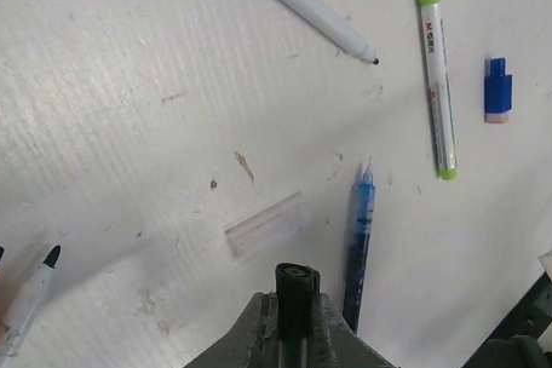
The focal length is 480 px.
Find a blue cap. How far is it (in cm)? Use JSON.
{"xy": [496, 88], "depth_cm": 30.0}
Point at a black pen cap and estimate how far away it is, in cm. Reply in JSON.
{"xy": [295, 280], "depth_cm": 13.8}
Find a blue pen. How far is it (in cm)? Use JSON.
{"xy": [358, 235], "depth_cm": 24.6}
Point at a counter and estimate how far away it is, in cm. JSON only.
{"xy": [90, 132], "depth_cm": 15.4}
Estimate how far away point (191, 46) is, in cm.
17.0
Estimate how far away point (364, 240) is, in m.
0.247
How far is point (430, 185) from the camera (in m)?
0.289
